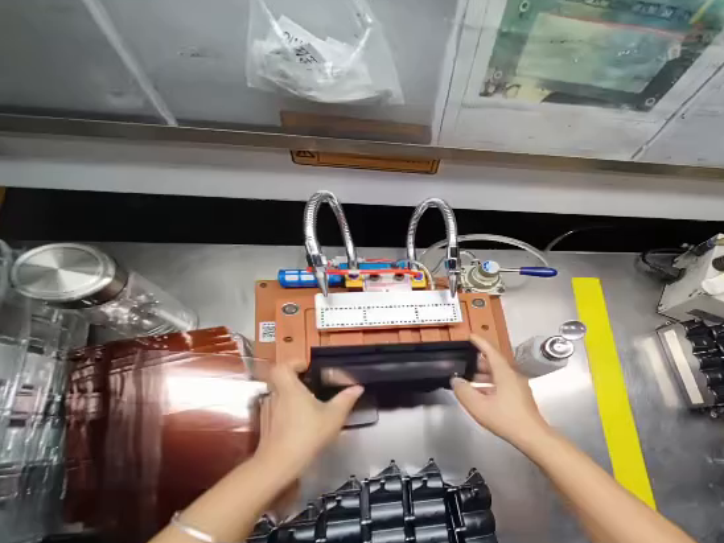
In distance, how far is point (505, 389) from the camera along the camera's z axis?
1.157 ft

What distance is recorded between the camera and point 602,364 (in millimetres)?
532

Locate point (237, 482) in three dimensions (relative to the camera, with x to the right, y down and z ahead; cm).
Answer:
(-9.6, 21.4, 31.6)

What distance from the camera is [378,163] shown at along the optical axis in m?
0.48

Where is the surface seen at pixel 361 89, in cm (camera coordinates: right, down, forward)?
(0.5, -16.9, 34.6)

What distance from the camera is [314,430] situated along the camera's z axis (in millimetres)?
343

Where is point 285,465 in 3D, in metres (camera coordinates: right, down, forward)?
(-0.062, 0.201, 0.320)

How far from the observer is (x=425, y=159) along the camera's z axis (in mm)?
466

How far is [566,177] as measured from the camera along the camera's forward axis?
0.51m

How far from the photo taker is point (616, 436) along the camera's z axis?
0.47 meters

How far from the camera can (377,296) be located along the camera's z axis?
0.51 meters

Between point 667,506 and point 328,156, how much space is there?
710 mm

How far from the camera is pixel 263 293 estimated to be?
59.7cm

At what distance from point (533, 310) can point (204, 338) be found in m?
0.48
